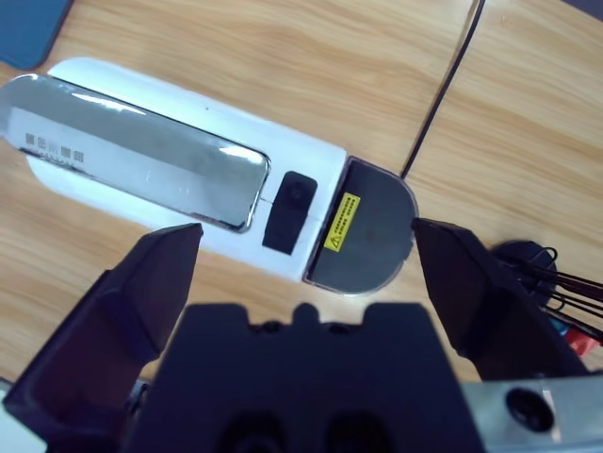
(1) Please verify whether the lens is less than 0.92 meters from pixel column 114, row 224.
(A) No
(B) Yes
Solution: B
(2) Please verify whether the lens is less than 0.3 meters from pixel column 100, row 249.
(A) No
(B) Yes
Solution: A
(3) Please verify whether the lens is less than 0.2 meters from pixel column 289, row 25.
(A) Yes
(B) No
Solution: B
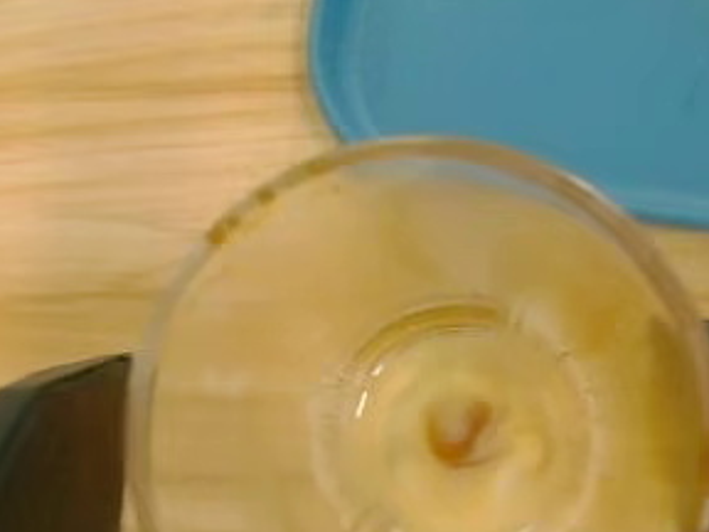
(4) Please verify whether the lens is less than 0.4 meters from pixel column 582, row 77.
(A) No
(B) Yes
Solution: B
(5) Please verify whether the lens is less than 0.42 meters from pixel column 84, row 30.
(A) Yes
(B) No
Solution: A
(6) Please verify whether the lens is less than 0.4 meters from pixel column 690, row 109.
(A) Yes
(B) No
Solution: A
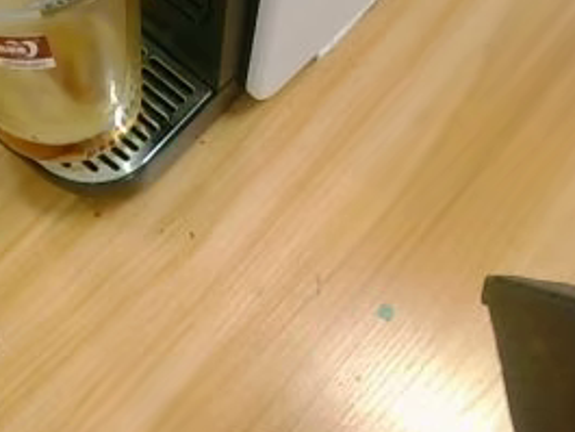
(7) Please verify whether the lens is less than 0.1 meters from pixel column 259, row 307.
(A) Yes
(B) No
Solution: B
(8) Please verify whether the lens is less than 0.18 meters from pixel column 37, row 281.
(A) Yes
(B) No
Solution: B
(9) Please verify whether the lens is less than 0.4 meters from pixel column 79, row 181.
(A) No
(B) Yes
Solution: B
